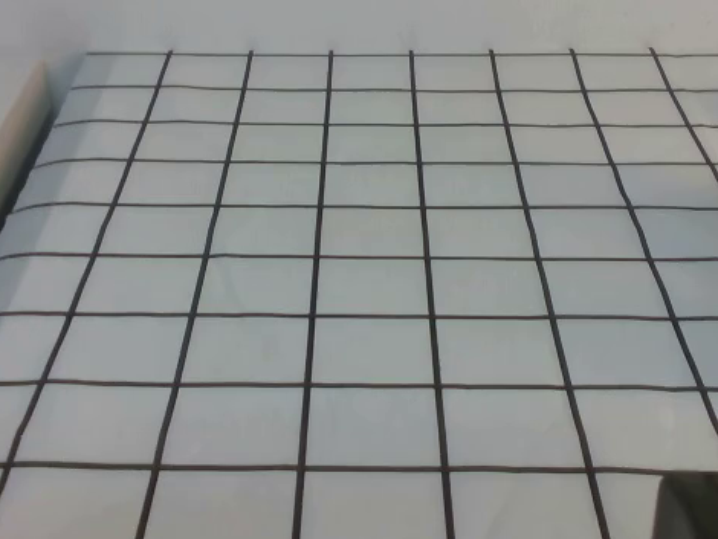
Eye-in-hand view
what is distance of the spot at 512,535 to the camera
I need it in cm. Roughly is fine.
33 centimetres

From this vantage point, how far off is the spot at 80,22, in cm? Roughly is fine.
64 centimetres

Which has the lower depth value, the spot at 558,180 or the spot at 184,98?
the spot at 558,180

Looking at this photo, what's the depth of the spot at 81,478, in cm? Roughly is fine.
35 centimetres

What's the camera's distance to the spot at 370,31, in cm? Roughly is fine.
65 centimetres

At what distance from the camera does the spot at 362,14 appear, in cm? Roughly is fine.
64 centimetres

